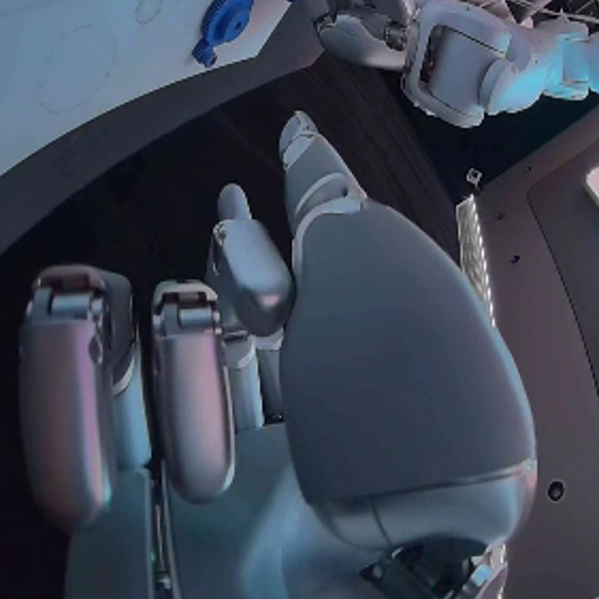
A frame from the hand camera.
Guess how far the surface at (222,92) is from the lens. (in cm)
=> 40.5 centimeters
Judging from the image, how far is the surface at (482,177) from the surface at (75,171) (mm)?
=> 2997 millimeters
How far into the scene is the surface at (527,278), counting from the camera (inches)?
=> 60.6 inches
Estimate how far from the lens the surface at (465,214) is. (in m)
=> 2.375 meters
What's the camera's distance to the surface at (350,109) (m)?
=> 1.510 meters
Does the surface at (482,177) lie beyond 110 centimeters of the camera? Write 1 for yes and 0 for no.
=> 1
